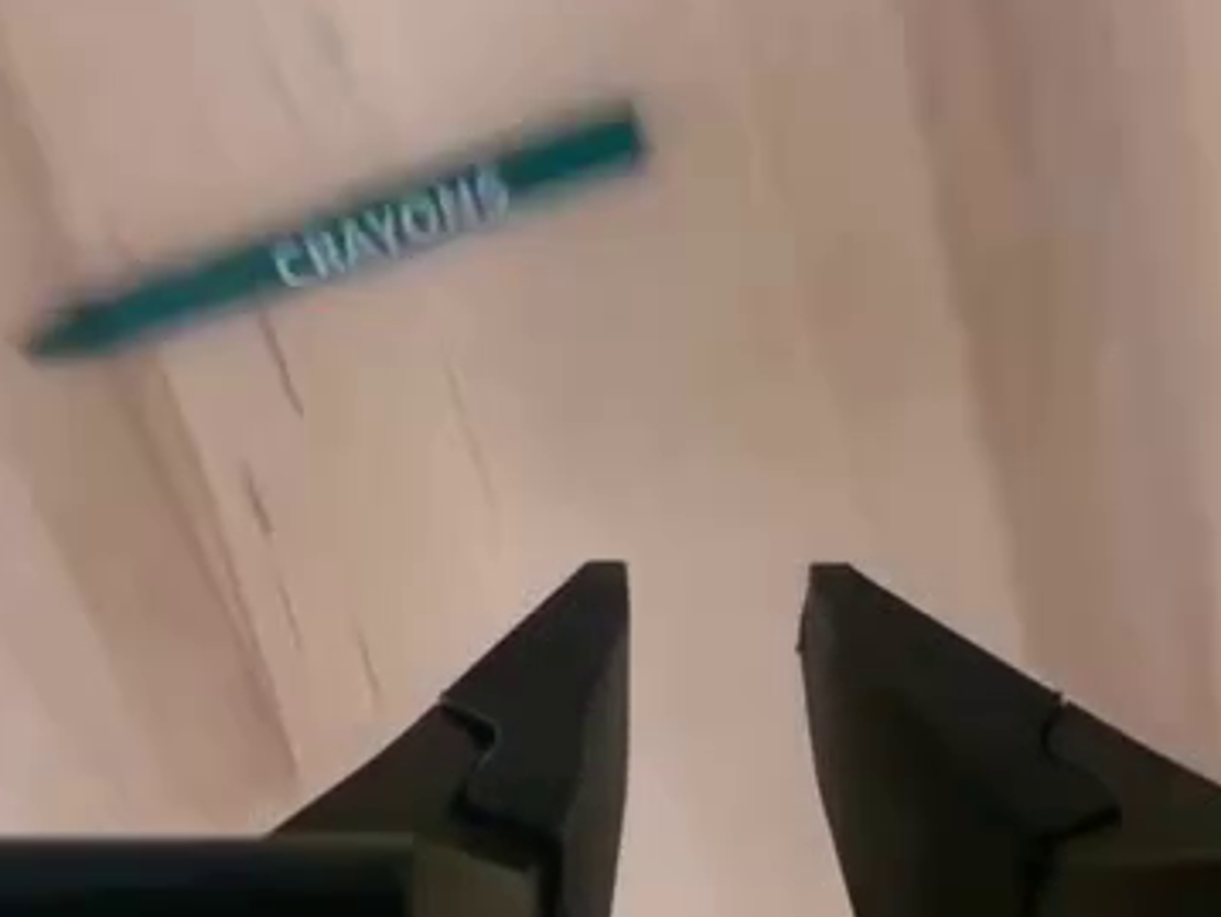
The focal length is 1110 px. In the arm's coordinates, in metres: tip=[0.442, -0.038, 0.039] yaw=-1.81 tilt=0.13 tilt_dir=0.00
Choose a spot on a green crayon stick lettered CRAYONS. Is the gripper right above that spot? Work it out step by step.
Green crayon stick lettered CRAYONS: at (506, 182)
Going straight down, the gripper lands at: (708, 484)
Offset right in the image ~ -0.026 m
Offset up in the image ~ 0.039 m
Image right, in the arm's axes = (cos(yaw), sin(yaw)) = (cos(-1.81), sin(-1.81)) = (-0.237, -0.972)
Image up, in the arm's axes = (-sin(yaw), cos(yaw)) = (0.972, -0.237)
Move = offset right * image right + offset up * image up = -0.026 * (-0.237, -0.972) + 0.039 * (0.972, -0.237) = (0.044, 0.016) m
Goal = tip + move = (0.442, -0.038) + (0.044, 0.016) = (0.486, -0.022) m
Length of the move = sqrt(0.044**2 + 0.016**2) = 0.047 m
Lined up (within 0.02 m)? 0.047 >= 0.02, so no
